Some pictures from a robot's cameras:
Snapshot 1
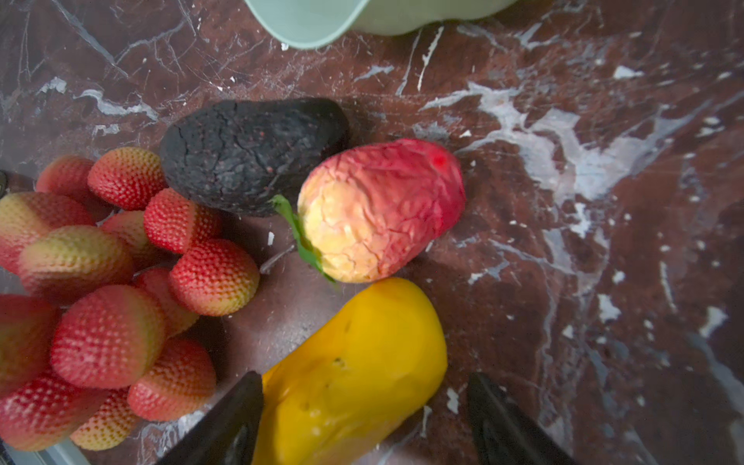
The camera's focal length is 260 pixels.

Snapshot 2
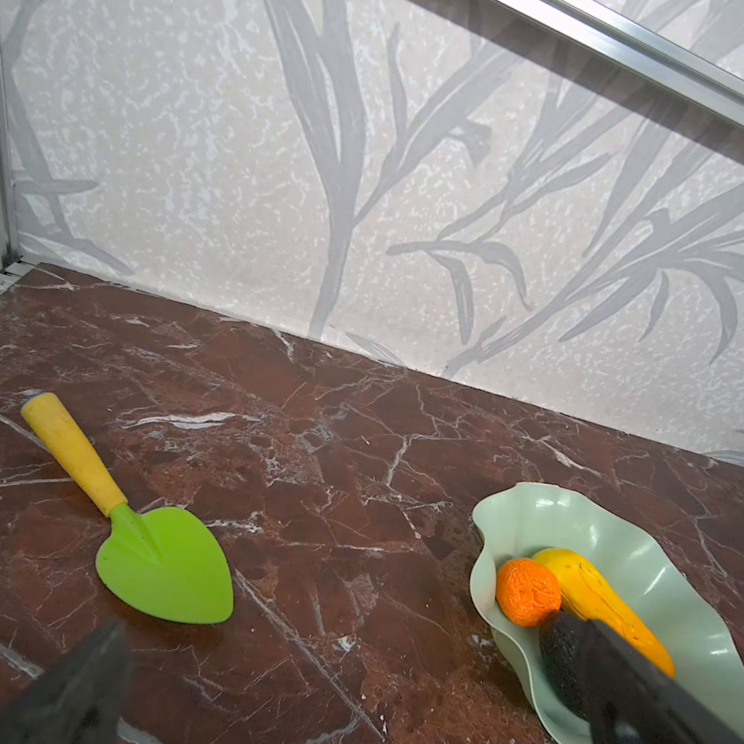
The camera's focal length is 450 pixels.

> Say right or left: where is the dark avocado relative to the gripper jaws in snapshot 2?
right
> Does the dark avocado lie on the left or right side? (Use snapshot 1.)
left
